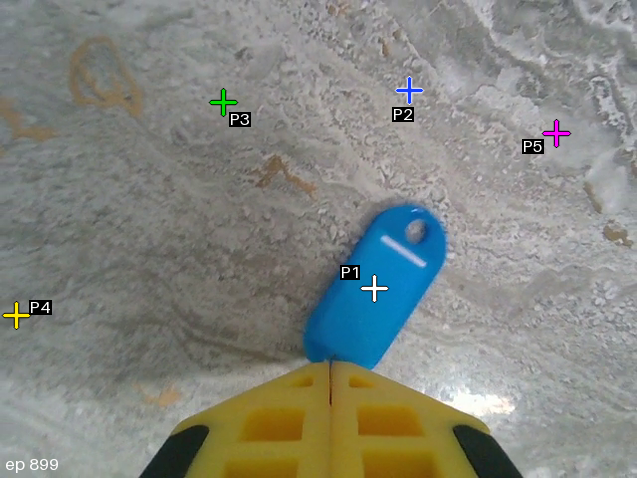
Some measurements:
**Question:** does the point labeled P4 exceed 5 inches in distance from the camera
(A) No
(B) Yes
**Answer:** (A)

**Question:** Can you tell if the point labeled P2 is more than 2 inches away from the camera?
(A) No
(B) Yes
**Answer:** (B)

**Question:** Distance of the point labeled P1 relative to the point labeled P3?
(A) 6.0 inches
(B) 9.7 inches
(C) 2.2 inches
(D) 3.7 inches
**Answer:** (C)

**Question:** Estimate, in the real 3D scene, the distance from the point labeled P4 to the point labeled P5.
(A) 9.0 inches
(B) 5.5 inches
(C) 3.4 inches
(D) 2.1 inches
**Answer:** (B)

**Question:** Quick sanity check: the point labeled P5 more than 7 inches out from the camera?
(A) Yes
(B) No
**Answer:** (B)

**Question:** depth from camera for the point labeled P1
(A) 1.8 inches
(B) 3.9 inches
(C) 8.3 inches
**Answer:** (B)

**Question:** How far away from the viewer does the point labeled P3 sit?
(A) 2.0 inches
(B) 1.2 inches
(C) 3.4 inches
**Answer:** (C)

